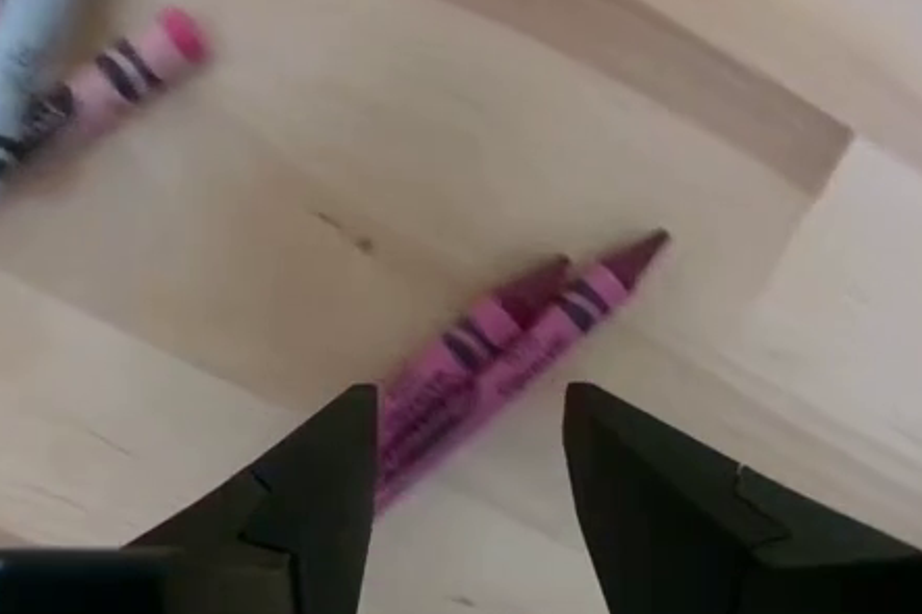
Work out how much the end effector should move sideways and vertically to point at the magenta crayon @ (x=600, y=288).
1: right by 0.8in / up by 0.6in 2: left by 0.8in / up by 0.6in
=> 1
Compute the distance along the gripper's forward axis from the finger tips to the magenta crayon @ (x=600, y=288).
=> 0.5in
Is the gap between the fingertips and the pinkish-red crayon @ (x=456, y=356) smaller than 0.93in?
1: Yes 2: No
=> 1
